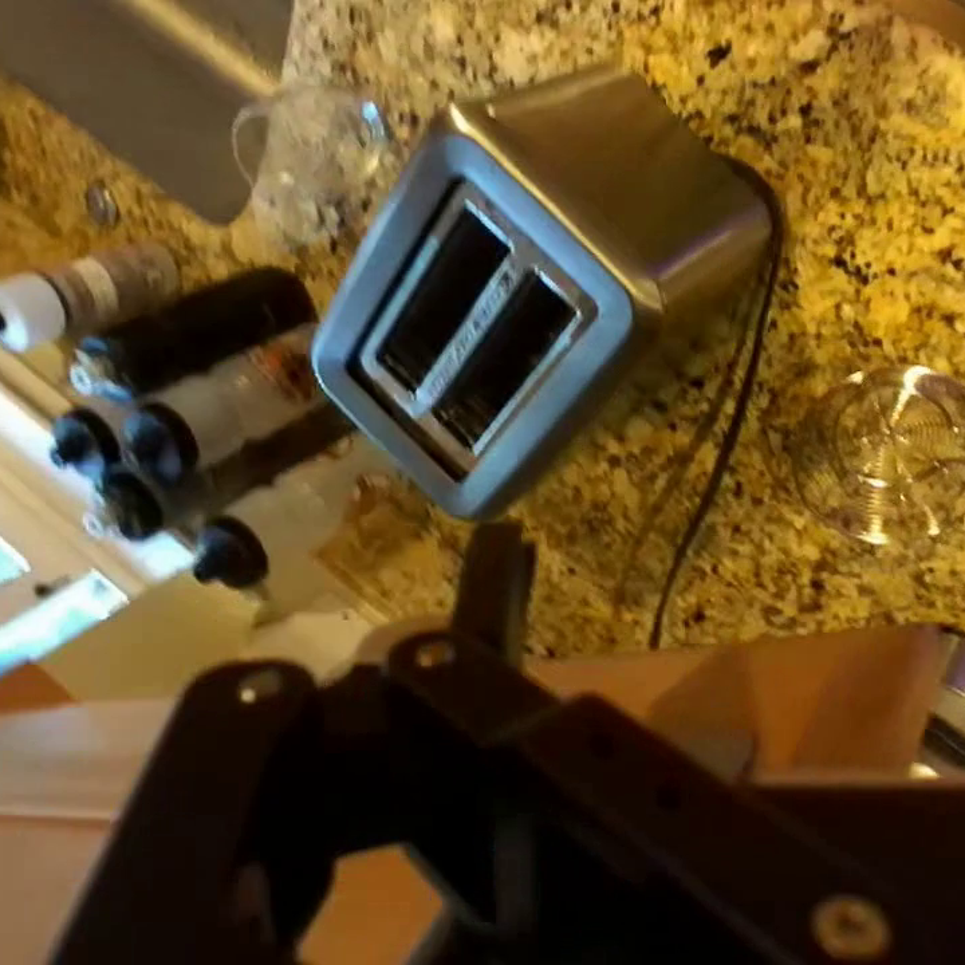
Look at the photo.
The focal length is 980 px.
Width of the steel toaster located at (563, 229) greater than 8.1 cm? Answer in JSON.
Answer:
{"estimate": true}
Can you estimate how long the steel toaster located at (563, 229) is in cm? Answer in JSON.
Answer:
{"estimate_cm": 31.5}
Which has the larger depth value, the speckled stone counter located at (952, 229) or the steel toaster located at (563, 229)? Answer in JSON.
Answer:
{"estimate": "speckled stone counter"}
